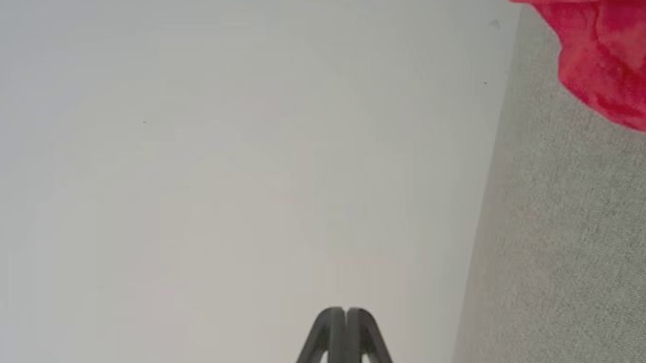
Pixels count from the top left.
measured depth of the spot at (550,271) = 255 millimeters
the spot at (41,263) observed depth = 643 millimeters
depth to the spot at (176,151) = 609 millimeters
